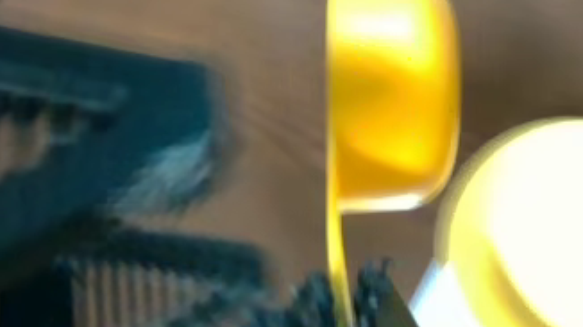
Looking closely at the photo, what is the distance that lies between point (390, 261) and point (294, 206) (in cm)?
8.5

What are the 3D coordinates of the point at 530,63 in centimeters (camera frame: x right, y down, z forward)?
(16.2, -6.8, 38.0)

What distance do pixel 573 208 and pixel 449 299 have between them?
83mm

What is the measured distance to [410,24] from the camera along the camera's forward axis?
11.8 cm

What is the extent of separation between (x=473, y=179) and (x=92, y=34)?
0.486 meters

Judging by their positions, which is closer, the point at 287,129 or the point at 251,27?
the point at 287,129

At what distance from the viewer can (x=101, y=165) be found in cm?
7.3

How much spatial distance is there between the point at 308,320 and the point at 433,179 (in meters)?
0.055

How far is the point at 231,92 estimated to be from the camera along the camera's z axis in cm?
49.7

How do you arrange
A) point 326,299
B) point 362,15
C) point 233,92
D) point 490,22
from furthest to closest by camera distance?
point 233,92 > point 490,22 > point 362,15 > point 326,299

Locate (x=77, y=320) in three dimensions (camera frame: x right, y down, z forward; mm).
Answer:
(-58, 43, 166)

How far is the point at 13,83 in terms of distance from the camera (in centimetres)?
7.6

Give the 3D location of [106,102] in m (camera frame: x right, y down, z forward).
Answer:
(-0.024, -0.008, 0.076)

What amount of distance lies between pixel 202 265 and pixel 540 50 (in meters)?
0.305

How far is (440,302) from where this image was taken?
1.057ft

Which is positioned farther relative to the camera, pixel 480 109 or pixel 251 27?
pixel 251 27

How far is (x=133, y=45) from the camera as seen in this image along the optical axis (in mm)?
586

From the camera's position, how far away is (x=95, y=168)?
73 mm

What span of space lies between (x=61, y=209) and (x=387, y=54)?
71mm

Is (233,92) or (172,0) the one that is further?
(172,0)

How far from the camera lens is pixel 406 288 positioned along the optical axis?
35.8cm

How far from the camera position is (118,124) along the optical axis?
7.5 cm

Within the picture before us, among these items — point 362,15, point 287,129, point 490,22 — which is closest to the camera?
point 362,15
